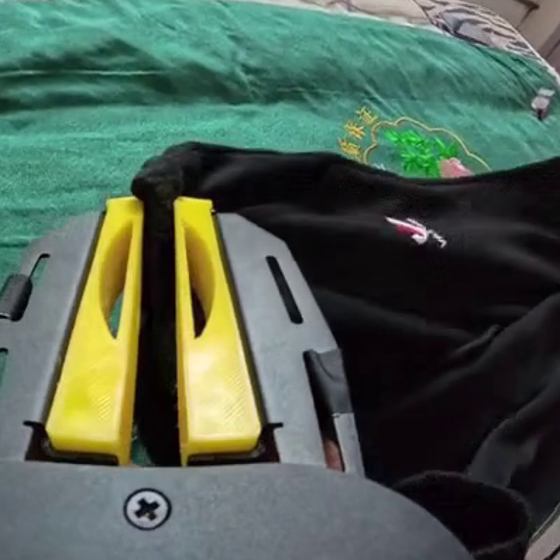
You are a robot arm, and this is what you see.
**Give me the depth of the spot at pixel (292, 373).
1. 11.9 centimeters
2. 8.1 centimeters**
2

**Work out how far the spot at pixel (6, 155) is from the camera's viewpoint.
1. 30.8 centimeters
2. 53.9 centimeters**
1

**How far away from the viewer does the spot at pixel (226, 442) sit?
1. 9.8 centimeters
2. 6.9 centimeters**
2

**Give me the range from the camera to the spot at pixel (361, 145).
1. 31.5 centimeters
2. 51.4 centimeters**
2

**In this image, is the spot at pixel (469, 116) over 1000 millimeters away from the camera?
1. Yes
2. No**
2

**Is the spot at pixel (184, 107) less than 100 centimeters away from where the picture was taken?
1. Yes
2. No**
1

